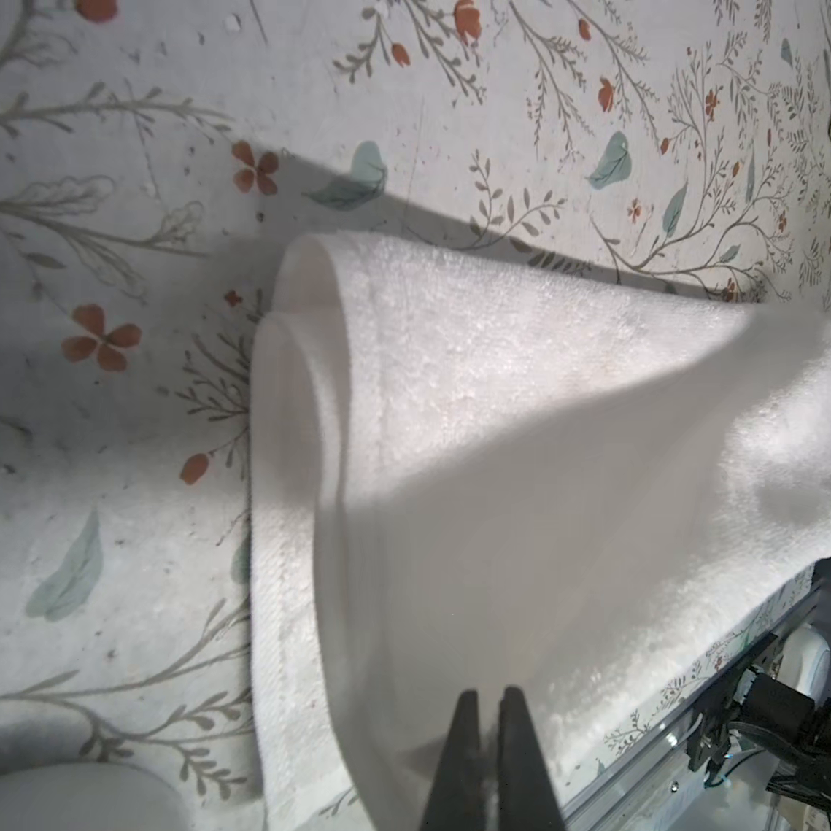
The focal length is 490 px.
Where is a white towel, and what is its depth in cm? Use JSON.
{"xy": [465, 439], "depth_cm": 17.0}
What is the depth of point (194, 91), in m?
0.116
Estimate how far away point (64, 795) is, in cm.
11.8
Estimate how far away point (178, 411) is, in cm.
12.7
